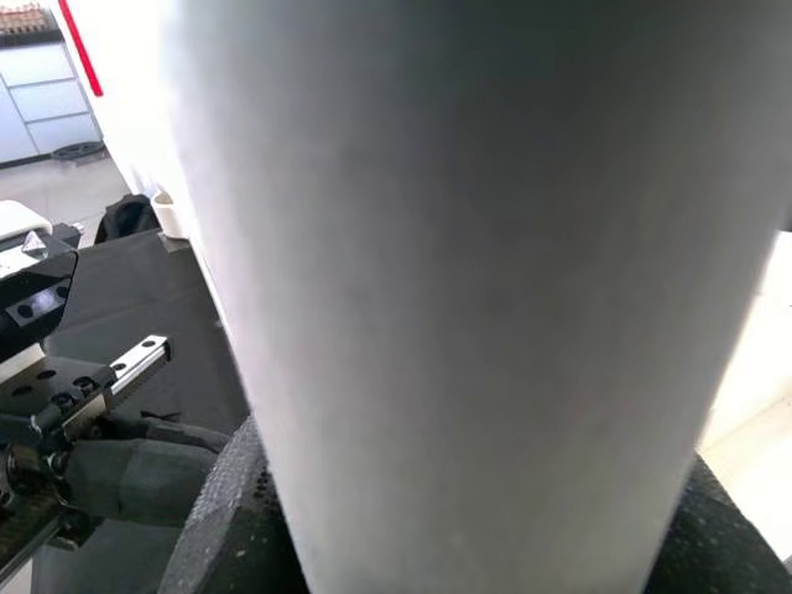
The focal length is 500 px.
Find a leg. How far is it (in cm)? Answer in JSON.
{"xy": [470, 246], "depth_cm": 4.6}
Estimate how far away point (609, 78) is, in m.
0.04
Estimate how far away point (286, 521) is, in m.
0.07
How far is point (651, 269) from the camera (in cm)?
4.7
